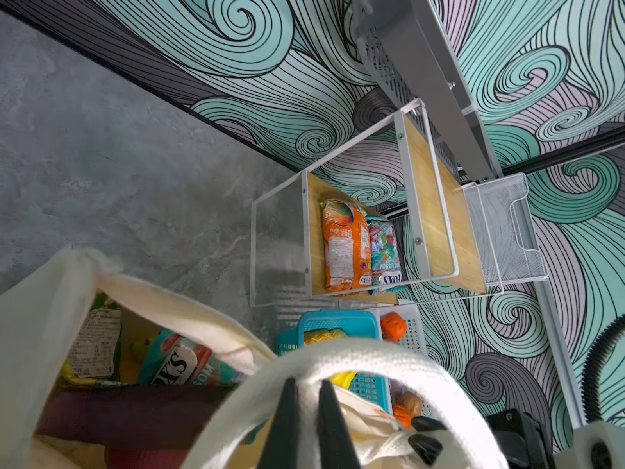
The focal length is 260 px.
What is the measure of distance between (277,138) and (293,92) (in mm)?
128

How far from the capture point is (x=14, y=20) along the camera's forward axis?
335 mm

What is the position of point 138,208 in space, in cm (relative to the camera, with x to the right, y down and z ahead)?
(-26.4, -3.6, 39.1)

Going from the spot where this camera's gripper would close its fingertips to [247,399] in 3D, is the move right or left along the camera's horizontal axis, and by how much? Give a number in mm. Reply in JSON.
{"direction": "left", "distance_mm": 18}

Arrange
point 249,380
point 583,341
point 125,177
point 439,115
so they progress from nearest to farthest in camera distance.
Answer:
1. point 249,380
2. point 439,115
3. point 125,177
4. point 583,341

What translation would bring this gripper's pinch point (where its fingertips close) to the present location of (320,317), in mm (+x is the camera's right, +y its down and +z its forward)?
(17, 91, 390)

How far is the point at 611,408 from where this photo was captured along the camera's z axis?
59.9 centimetres

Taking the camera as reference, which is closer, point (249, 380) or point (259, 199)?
point (249, 380)

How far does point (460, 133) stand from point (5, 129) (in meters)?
0.60

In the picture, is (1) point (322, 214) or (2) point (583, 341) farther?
(2) point (583, 341)

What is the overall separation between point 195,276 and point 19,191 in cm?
22.9

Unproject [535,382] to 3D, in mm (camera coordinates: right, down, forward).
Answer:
(576, 357, 687)

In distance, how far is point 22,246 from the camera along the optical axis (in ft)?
0.95

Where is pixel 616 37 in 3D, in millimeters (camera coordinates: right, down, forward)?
(504, -306, 458)

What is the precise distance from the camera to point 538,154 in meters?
0.75

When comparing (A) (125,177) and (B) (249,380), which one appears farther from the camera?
(A) (125,177)

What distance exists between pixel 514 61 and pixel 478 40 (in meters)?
0.10

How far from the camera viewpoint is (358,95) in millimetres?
544

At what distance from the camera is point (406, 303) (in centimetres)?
81.0

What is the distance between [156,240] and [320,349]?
0.39 meters

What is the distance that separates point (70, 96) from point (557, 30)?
748 mm

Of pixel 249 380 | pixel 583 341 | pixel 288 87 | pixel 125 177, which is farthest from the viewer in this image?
pixel 583 341

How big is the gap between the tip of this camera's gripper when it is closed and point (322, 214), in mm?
376

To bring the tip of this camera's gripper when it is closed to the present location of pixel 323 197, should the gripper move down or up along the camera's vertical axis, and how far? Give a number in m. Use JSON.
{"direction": "up", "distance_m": 0.114}

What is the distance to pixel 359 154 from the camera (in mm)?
719

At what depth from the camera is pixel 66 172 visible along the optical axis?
337mm

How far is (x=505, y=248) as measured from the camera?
0.72 m
